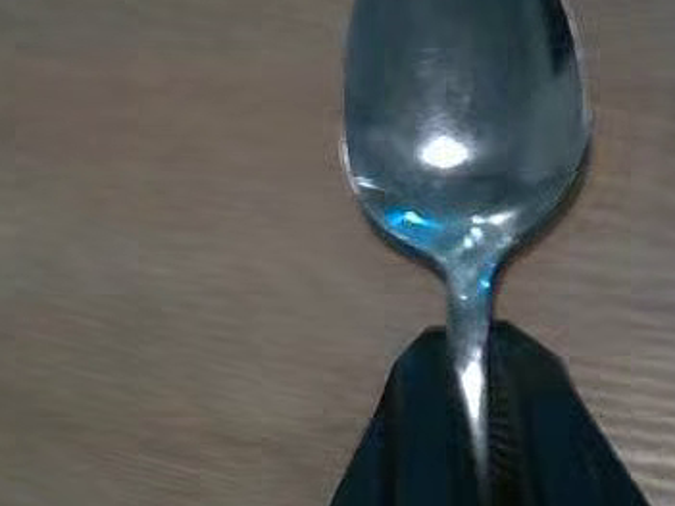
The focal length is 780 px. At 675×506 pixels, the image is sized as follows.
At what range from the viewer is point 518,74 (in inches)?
4.39

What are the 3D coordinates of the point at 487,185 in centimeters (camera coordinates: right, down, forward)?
(2.2, -1.0, 11.0)

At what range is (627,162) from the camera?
102mm

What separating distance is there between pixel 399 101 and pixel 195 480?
61 mm

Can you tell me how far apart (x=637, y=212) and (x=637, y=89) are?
0.056 ft

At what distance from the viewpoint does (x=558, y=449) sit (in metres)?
0.086

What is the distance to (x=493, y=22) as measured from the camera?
113 millimetres

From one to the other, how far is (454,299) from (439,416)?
2.2 centimetres

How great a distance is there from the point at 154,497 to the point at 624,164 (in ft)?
0.261

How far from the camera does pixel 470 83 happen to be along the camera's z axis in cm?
11.2

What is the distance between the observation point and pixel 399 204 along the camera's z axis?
116 millimetres

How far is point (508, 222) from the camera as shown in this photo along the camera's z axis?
0.361 ft

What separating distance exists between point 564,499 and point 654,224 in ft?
0.130

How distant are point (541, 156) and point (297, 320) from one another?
0.151 ft

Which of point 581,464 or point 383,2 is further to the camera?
point 383,2

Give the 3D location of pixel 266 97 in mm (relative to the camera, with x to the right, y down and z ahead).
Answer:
(-12, -26, 134)

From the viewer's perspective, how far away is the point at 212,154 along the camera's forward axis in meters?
0.132

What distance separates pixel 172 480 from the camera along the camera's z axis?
111 millimetres

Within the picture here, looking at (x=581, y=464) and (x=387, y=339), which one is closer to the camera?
(x=581, y=464)

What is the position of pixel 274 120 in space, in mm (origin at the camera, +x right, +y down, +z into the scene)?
(-11, -23, 135)
